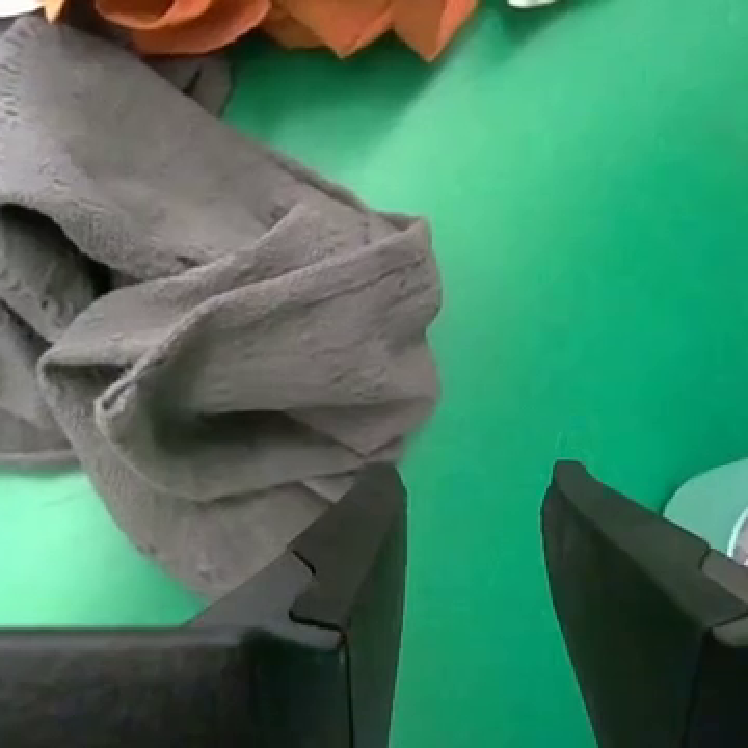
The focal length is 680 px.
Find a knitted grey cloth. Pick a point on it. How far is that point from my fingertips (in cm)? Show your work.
Where the fingertips would meet: at (471, 498), depth: about 11.0 cm
Knitted grey cloth: at (77, 283), depth: about 25.7 cm
Forward = object depth - fingertip depth = 25.7 - 11.0 = 14.7 cm
Right of the fingertips: about -13.8 cm
Down from the fingertips: about -5.6 cm
Total distance = sqrt(forward^2 + right^2 + down^2) = sqrt(14.7^2 + (-13.8)^2 + (-5.6)^2) = 20.9 cm
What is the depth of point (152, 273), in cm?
24.2
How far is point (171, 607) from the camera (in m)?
0.29
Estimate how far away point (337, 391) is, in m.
0.25
